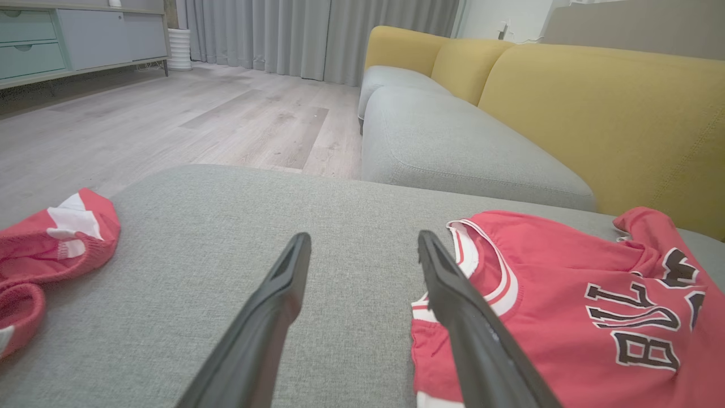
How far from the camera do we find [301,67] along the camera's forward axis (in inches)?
133.73

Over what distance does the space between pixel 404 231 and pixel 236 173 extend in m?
0.26

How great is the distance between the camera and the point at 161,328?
185 mm

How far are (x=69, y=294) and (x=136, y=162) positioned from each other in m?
1.17

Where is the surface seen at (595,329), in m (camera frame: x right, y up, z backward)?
(0.171, -0.083, -0.196)

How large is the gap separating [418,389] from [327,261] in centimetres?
13.0

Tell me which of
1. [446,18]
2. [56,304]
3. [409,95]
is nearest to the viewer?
[56,304]

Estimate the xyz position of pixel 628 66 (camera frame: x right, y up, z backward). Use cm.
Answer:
(72.3, 40.8, -71.1)

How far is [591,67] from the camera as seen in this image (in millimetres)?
828

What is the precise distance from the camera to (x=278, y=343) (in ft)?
0.23

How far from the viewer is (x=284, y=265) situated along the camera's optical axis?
90mm

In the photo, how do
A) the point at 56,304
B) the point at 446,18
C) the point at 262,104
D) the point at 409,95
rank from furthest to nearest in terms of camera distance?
the point at 446,18
the point at 262,104
the point at 409,95
the point at 56,304

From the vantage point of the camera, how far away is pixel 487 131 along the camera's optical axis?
0.88 meters

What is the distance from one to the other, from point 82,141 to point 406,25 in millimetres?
3288

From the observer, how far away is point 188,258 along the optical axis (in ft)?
0.79

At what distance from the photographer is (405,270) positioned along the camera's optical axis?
25.9cm

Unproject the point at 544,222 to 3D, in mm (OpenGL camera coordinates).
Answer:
(205, -7, -309)

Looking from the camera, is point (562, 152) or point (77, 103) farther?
point (77, 103)

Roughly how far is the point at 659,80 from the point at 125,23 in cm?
285.9

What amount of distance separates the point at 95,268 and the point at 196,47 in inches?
160.17

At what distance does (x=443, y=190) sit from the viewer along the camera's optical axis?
632 millimetres

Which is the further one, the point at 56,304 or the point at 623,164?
the point at 623,164

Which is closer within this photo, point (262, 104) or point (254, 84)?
point (262, 104)
